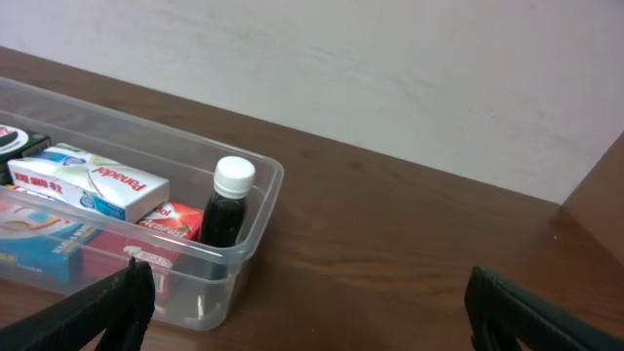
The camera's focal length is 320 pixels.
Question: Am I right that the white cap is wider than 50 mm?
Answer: no

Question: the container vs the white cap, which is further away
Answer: container

